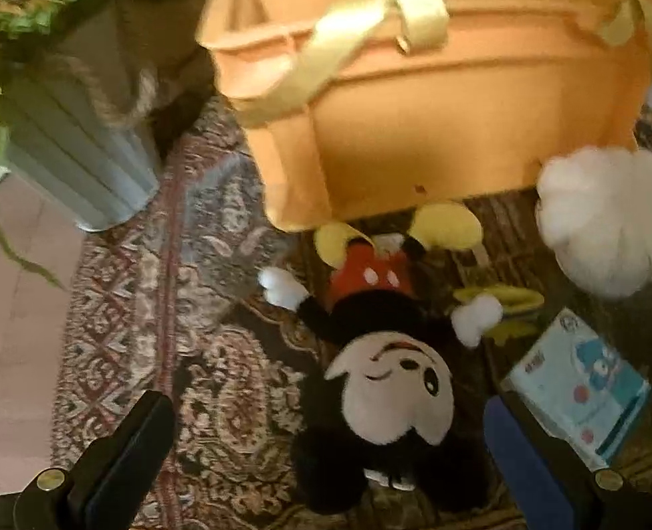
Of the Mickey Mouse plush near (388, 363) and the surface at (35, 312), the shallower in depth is the Mickey Mouse plush near (388, 363).
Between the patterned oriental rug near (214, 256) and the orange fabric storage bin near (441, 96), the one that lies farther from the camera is the patterned oriental rug.
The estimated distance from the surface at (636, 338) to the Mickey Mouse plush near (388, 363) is 168 millimeters.
